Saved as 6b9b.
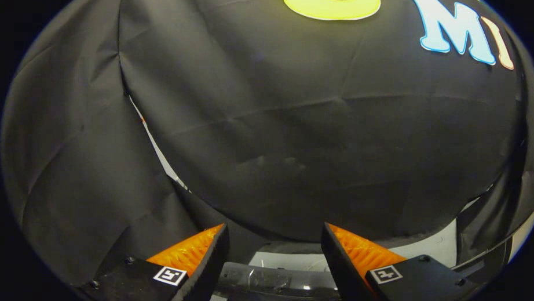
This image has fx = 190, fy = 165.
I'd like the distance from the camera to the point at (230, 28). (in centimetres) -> 30.8cm
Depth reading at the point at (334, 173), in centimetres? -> 47.9cm
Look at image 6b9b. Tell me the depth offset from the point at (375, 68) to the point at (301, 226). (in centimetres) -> 27.4cm
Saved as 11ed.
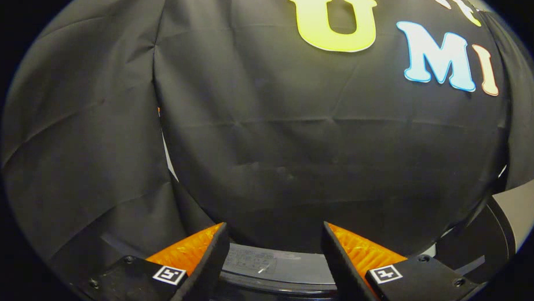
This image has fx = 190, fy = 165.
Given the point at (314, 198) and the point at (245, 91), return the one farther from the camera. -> The point at (314, 198)
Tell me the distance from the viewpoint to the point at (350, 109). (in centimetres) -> 47.6cm
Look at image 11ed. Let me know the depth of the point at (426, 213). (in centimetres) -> 49.7cm
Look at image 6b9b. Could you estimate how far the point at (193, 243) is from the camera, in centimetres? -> 10.6cm
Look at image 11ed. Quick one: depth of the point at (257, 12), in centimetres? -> 39.1cm
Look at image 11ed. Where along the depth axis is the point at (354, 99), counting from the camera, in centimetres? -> 46.6cm
